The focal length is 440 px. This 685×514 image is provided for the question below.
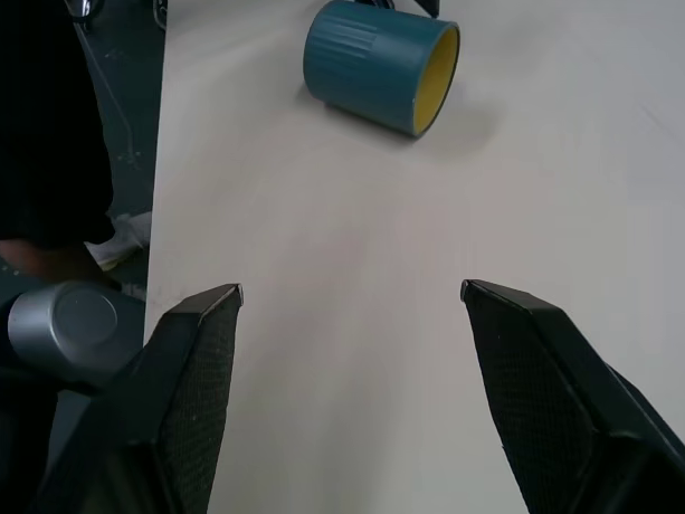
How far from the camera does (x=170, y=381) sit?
0.200ft

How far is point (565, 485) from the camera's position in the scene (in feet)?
0.206

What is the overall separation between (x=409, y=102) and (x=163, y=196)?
0.577 feet

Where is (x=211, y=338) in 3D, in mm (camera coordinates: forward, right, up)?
(77, -23, -14)

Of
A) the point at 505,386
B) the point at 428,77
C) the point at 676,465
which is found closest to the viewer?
the point at 676,465

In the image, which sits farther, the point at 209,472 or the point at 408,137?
the point at 408,137

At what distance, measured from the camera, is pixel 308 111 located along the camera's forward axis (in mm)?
347

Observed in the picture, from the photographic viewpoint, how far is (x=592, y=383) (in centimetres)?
6.2

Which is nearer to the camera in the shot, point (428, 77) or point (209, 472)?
point (209, 472)

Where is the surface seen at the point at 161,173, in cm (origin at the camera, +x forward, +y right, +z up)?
(30.9, -12.8, 5.9)

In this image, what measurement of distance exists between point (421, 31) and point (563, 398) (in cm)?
27.5

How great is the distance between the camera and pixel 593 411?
5.9 cm

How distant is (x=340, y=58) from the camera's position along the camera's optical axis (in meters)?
0.298

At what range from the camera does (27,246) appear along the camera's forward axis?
79.9 cm

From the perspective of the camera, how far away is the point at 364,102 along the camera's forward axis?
306 millimetres

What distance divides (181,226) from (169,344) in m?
0.232

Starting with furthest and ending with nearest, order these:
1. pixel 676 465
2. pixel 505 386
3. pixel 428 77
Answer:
pixel 428 77, pixel 505 386, pixel 676 465

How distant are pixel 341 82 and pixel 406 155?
7.0 centimetres

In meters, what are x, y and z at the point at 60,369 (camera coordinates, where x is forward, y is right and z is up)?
(0.382, -0.250, -0.100)

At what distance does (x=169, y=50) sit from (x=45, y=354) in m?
0.295

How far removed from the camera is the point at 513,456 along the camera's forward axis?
77mm

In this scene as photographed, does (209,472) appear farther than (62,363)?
No

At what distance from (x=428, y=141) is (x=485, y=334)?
0.267 metres
